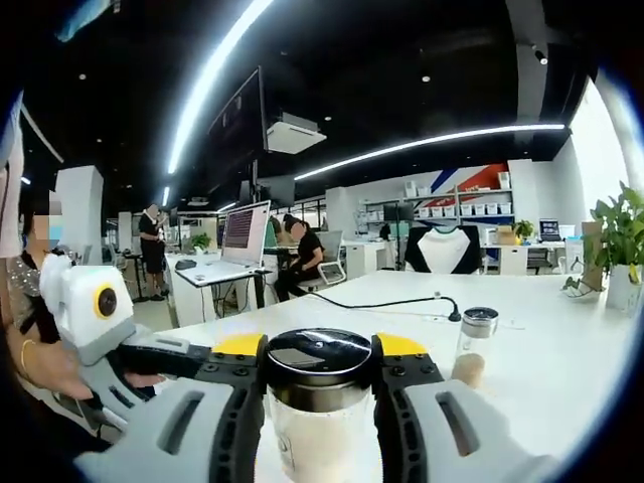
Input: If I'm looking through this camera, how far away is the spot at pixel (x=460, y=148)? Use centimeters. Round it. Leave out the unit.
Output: 376
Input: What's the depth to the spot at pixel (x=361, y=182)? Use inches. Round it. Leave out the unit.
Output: 240
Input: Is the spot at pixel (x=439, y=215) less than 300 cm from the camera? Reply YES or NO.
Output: NO
